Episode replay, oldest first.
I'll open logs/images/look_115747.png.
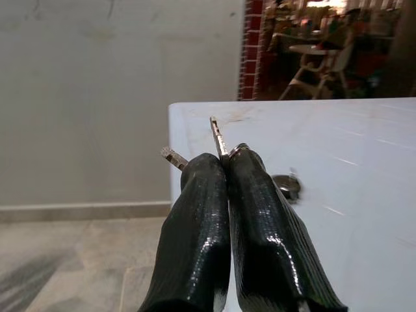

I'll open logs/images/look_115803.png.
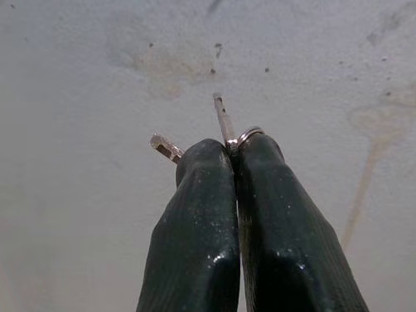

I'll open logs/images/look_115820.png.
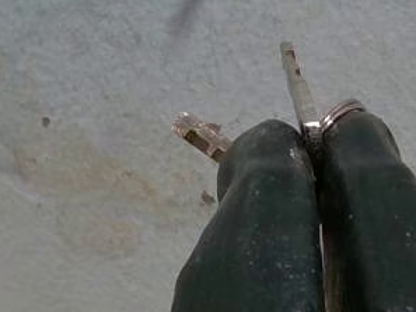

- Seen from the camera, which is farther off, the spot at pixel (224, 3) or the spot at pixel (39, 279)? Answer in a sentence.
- The spot at pixel (39, 279) is more distant.
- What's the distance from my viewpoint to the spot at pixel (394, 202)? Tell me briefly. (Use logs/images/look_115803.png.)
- Close to 37.4 cm.
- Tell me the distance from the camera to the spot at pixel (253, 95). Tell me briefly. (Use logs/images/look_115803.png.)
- Around 34.6 cm.
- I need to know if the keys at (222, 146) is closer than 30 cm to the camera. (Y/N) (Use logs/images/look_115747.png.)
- Y
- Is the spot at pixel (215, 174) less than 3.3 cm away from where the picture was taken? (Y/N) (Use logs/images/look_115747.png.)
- N
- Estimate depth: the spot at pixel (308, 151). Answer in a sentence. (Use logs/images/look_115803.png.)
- Its depth is about 36.4 cm.
